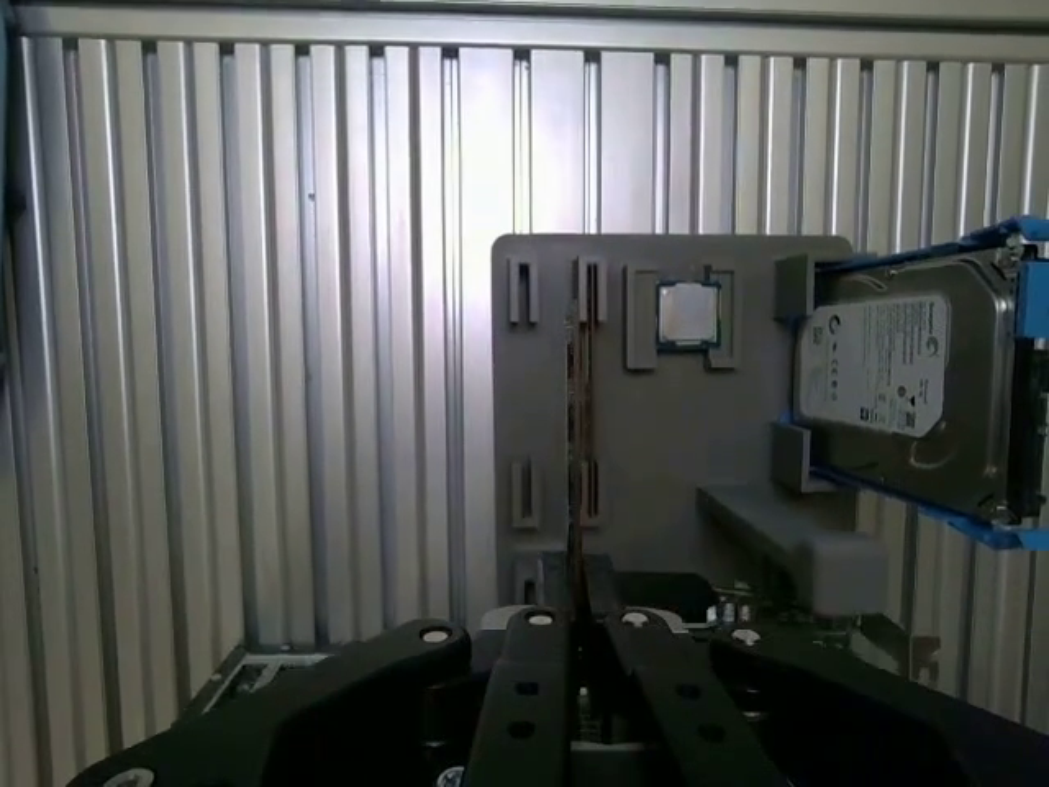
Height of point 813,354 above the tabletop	4 cm
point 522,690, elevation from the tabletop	27 cm
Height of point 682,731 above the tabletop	29 cm
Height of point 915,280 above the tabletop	11 cm
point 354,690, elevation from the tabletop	27 cm
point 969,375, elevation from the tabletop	14 cm
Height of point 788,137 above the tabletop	0 cm
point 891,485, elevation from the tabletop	10 cm
